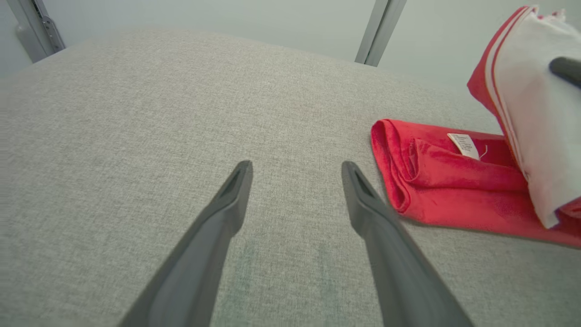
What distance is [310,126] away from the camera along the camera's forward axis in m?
0.225

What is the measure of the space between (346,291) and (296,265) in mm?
34

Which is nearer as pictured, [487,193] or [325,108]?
[487,193]

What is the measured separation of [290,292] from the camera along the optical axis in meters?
0.130

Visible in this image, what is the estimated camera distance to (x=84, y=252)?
12.3 cm

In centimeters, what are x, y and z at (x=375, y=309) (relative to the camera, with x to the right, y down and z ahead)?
(5.1, 9.3, 13.2)

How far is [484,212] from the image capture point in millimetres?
176

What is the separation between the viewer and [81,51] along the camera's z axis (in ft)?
0.892

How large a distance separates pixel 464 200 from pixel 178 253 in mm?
211

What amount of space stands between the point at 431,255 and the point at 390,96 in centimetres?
21.6

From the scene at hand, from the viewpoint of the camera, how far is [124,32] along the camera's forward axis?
33.0cm

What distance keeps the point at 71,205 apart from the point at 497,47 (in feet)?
1.087

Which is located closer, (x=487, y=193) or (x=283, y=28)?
(x=487, y=193)

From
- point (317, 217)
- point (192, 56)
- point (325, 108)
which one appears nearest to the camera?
point (317, 217)

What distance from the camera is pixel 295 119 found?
0.229 m

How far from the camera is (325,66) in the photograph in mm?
346

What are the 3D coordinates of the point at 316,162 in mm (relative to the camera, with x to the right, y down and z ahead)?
(22, 5, 194)

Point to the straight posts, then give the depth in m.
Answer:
[376, 32], 0.633 m
